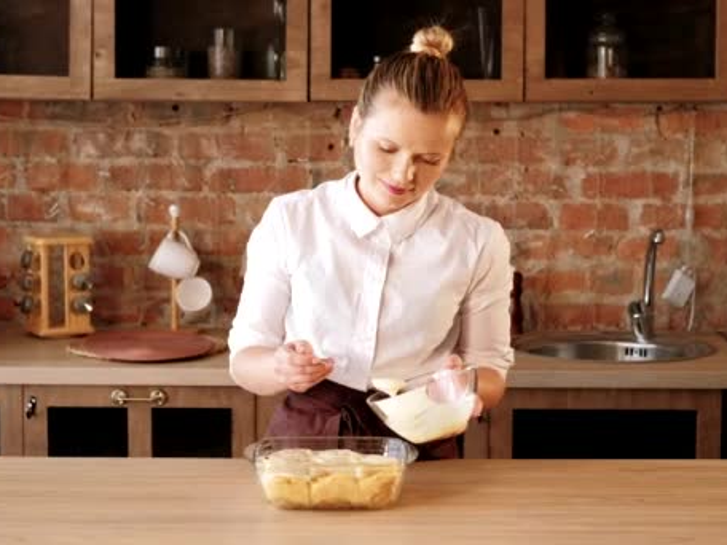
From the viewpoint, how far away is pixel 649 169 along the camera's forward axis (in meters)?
3.69

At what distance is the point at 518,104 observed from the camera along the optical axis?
3680 mm

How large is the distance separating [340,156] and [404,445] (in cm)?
194

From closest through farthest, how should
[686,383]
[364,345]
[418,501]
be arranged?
[418,501] → [364,345] → [686,383]

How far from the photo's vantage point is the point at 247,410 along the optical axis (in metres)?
3.19

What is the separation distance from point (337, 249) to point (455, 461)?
1.38 feet

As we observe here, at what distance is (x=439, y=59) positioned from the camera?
214 centimetres

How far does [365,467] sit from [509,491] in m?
0.25

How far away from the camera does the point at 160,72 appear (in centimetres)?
342

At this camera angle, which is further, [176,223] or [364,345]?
[176,223]

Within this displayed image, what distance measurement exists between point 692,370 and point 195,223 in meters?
1.42

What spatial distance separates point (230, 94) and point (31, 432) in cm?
96

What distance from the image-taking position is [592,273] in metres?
3.72

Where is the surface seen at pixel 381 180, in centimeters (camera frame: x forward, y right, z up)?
(209, 3, 14)

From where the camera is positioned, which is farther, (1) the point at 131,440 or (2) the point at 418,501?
(1) the point at 131,440

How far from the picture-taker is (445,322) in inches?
88.8

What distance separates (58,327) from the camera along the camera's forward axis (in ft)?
11.7

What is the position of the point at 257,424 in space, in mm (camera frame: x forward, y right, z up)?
(3197, -252, -362)

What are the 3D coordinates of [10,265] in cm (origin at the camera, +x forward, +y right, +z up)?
(374, -98, 2)

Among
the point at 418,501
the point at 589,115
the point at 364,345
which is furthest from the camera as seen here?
the point at 589,115

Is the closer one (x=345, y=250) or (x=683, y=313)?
(x=345, y=250)

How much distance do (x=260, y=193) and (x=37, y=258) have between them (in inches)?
24.7

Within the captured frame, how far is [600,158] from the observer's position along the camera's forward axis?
3686 millimetres
